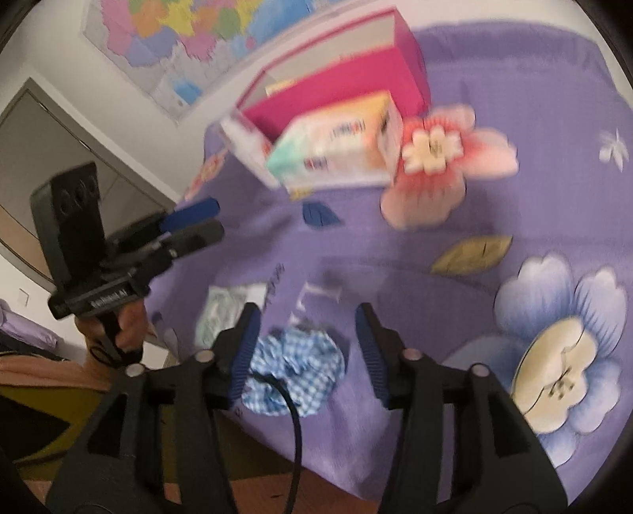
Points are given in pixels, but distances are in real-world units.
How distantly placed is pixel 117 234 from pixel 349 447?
0.270m

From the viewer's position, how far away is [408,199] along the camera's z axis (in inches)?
7.21

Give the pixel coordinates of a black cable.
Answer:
(296,426)

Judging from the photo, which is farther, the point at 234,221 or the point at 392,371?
the point at 234,221

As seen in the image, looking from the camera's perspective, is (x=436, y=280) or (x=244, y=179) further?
(x=244, y=179)

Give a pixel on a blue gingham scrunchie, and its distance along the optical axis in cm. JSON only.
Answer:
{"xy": [292, 376], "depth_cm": 15.4}

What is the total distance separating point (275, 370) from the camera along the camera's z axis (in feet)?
0.531

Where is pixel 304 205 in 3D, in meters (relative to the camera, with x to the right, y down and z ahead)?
(-0.002, -0.045, 0.256)

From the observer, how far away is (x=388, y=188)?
0.661ft

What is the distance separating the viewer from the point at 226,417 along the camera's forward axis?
0.173 meters

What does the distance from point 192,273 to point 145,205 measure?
51.07 inches

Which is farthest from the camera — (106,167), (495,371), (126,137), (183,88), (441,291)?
(106,167)

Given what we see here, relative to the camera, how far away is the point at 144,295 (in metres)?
0.126

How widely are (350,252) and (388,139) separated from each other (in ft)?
0.339

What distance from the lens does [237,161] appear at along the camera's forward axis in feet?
1.509

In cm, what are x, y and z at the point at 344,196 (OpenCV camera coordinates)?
(3.6, -5.0, 22.9)

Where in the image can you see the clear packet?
(225,308)

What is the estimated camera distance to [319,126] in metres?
0.214

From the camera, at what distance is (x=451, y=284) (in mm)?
132

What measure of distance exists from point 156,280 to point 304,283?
1.225ft
